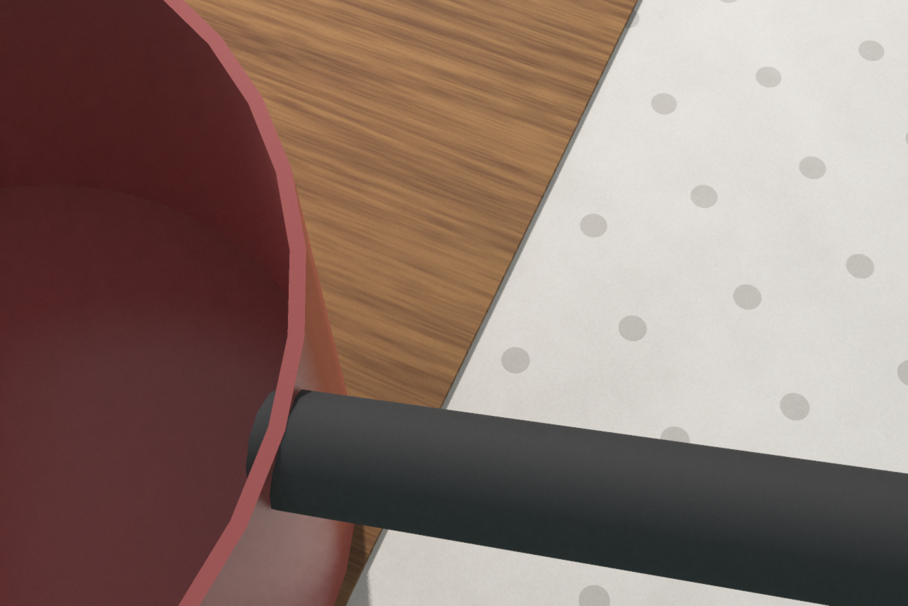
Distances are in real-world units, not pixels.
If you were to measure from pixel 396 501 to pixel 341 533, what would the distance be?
0.097 meters

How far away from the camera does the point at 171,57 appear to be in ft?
0.846

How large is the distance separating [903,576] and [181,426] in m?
0.203

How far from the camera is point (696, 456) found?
0.181m

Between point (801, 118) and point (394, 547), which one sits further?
point (801, 118)

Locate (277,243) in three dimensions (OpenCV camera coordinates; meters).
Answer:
(-0.045, -0.015, 0.293)

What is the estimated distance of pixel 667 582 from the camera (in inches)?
11.79

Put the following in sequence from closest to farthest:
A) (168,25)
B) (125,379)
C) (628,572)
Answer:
(168,25)
(628,572)
(125,379)

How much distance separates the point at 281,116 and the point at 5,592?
0.159m

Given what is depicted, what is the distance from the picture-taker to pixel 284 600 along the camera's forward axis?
0.237m

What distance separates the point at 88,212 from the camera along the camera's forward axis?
344mm

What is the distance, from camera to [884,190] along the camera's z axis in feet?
1.136

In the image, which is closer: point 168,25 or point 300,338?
point 300,338

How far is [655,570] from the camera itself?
18.2 centimetres

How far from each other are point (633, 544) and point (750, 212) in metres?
0.187

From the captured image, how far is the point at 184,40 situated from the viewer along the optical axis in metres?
0.243

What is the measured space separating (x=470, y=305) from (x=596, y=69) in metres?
0.090

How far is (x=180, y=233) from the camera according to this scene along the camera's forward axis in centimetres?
34.0

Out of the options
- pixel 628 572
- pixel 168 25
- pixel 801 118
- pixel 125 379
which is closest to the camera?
pixel 168 25

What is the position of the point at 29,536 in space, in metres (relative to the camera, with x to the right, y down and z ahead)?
(-0.111, 0.061, 0.303)

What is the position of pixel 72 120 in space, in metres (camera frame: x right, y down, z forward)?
(-0.104, -0.050, 0.315)

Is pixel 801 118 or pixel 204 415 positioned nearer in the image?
pixel 204 415

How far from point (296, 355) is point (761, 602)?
0.516ft
